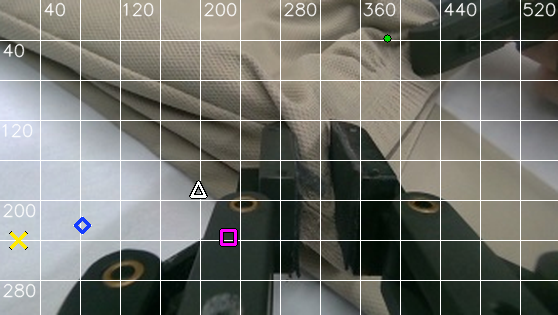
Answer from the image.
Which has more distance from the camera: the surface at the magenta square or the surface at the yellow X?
the surface at the yellow X
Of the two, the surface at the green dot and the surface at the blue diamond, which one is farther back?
the surface at the green dot
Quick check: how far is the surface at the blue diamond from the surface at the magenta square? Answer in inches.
3.2 inches
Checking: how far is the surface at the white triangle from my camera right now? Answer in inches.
4.9 inches
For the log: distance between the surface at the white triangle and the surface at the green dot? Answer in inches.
4.4 inches
